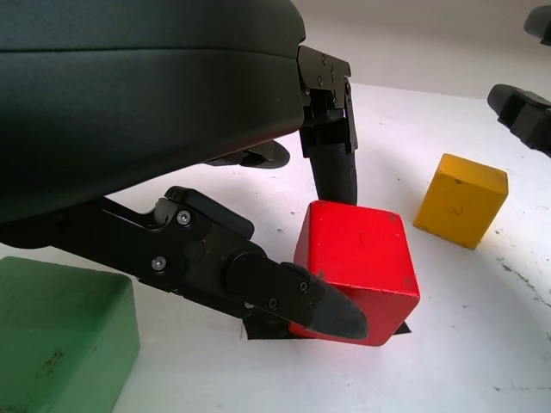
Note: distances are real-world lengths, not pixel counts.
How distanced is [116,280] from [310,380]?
3.75 inches

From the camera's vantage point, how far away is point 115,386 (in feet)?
0.397

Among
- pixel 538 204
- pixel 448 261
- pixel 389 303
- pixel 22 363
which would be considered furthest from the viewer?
pixel 538 204

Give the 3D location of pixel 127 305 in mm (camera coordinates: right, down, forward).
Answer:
(-50, 34, 113)

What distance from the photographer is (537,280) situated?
0.766 feet

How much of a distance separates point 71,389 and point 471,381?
0.172 metres

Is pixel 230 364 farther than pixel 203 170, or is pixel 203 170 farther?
pixel 203 170

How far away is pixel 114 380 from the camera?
0.387ft

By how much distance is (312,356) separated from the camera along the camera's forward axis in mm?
158

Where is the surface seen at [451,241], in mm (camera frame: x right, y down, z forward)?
(131, 28, 249)

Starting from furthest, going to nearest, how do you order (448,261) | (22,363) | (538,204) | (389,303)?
(538,204)
(448,261)
(389,303)
(22,363)

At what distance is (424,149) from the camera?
369mm

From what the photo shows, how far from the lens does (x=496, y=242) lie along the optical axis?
25.9 cm

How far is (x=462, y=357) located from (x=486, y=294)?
0.194ft

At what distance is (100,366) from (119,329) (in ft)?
0.042

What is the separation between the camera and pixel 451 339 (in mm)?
181

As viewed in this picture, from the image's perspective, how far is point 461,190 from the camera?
229mm

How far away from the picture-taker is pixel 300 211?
245 millimetres

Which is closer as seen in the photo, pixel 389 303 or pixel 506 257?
pixel 389 303

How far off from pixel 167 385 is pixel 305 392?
5.8 centimetres

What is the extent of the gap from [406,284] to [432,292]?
8.0cm

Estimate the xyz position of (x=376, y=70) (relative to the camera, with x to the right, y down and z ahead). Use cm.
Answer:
(16.3, -21.4, 54.0)
